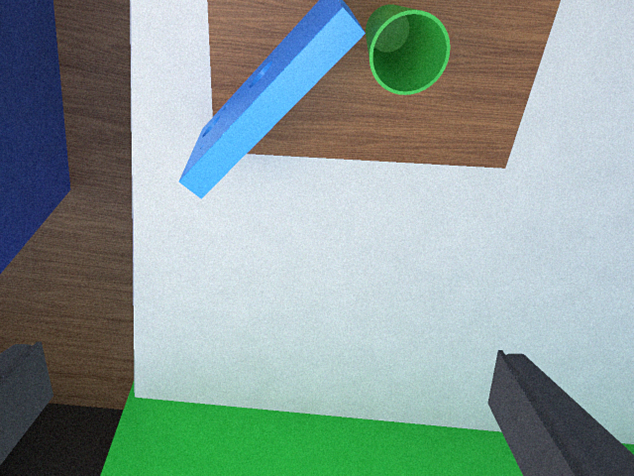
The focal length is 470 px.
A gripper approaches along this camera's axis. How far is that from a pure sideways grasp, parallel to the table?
56 degrees
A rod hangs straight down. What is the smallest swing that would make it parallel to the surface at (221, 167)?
90 degrees
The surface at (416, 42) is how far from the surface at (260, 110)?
188 millimetres
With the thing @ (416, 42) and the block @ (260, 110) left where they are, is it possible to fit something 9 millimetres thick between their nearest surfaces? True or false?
true
